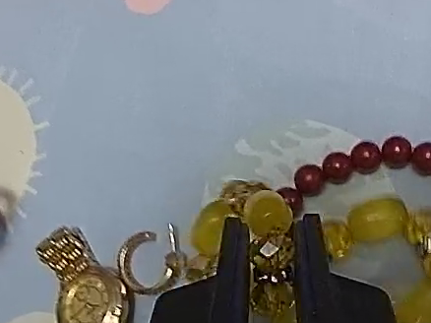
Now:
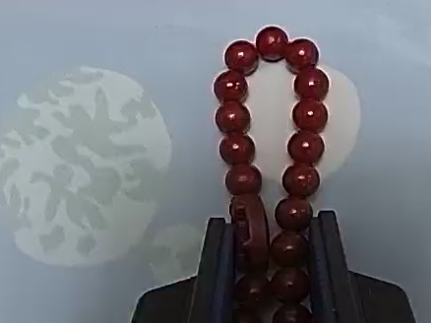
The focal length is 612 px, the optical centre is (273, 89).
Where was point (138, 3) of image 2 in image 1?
[364, 59]
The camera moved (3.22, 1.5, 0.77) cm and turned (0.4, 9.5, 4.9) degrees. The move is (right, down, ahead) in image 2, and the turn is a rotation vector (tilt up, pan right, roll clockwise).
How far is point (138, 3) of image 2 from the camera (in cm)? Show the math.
Match in image 1: (364, 59)
Lens distortion: small
Corrected for the turn = (364, 59) rotated by (-0.4, -9.5, -4.9) degrees = (259, 60)
Parallax in x = 259 - 138 = 121 px
Pixels from centre = 259 - 273 = -14 px
Depth = (focal length * move right - pixels from centre * move ahead) / parallax = (612 * 3.22 - (-14) * 0.77) / 121 = (1970.64 - (-10.78)) / 121 = 1981.42 / 121 = 16.4 cm
